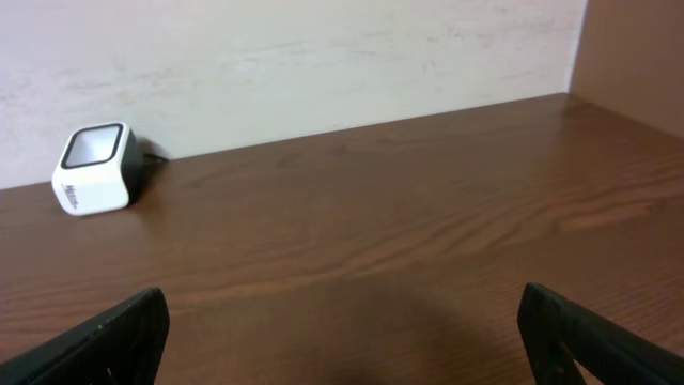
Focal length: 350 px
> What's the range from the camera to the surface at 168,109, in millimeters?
533 millimeters.
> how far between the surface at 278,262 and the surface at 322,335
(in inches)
3.8 inches.
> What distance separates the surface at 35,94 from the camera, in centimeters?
49.5 centimeters.
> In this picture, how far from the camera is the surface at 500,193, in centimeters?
39.9 centimeters.
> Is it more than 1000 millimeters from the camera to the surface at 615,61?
No.
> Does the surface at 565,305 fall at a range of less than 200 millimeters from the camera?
Yes.
